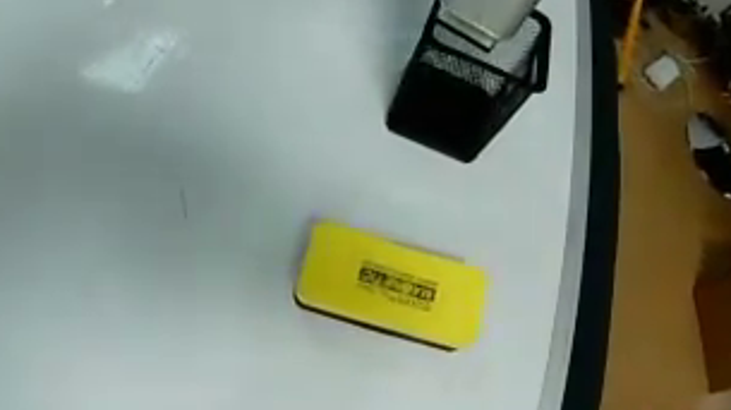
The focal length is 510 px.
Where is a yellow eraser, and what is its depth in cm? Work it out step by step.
Position in the image: (363, 279)
Edge pixels: (305, 260), (481, 315)
Size in the image = √((481 - 305)² + (315 - 260)²) = 184 px
Real size ≈ 10.7 cm
Depth = focal length · real size / size in the image = 510 · 10.7 / 184 = 29.7 cm
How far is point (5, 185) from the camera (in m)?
0.277
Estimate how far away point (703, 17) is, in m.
2.007
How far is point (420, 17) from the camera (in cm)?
41.3
